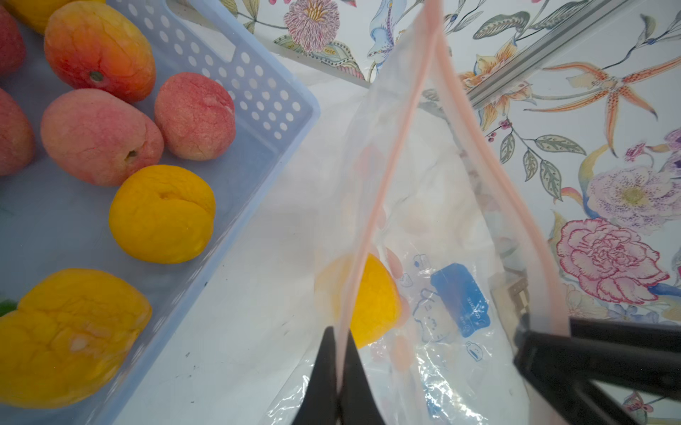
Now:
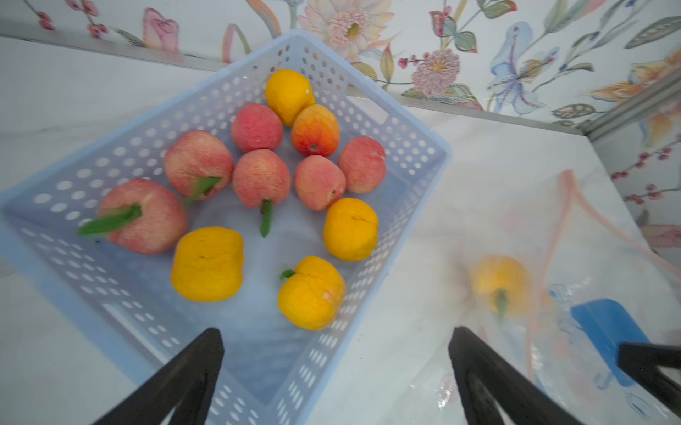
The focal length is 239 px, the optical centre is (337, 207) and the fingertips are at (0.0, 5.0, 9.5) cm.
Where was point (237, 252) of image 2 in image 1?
out of view
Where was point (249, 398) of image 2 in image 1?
out of view
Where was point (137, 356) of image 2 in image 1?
out of view
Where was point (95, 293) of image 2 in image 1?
out of view
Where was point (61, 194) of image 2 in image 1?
out of view
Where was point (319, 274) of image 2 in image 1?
[65, 305]
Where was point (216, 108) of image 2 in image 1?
out of view
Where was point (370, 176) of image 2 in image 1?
[205, 134]
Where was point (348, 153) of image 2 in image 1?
[166, 94]
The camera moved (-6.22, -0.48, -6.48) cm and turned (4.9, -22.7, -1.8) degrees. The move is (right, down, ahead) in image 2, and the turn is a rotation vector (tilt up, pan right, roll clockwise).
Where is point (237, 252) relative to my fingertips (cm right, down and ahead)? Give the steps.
Same point in image 1: out of view, so can't triangulate
Depth ≈ 21.4 cm
Right of the camera ≈ -9.0 cm
Down from the camera ≈ 3.8 cm
Offset = (right, down, depth) − fingertips = (-9.0, 3.8, 21.4) − (0.0, 5.0, 9.5) = (-9.0, -1.2, 11.9) cm
Between the fingers? no
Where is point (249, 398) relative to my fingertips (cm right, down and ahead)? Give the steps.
Same point in image 1: out of view, so can't triangulate
Depth ≈ 21.3 cm
Right of the camera ≈ -7.9 cm
Down from the camera ≈ 16.0 cm
Offset = (right, down, depth) − fingertips = (-7.9, 16.0, 21.3) − (0.0, 5.0, 9.5) = (-7.9, 11.0, 11.8) cm
Between the fingers? no
